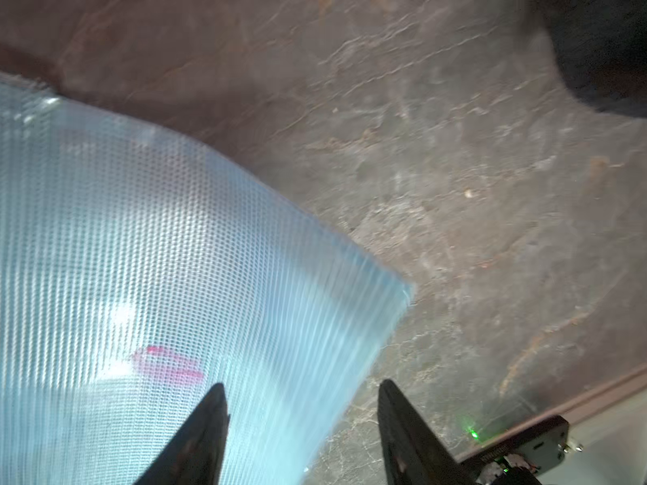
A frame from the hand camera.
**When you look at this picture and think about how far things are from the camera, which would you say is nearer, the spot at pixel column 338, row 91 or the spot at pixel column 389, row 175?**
spot at pixel column 338, row 91

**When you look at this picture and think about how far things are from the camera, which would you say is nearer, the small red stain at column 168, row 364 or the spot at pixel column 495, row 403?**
small red stain at column 168, row 364

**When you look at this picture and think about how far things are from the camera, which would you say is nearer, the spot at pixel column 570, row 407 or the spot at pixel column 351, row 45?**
spot at pixel column 351, row 45

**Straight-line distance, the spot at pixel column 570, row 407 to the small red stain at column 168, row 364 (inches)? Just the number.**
17.6

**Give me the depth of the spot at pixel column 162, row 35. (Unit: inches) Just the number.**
5.2

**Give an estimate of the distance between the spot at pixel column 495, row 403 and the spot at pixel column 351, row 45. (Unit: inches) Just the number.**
13.6

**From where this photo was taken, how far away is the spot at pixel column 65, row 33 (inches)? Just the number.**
4.7

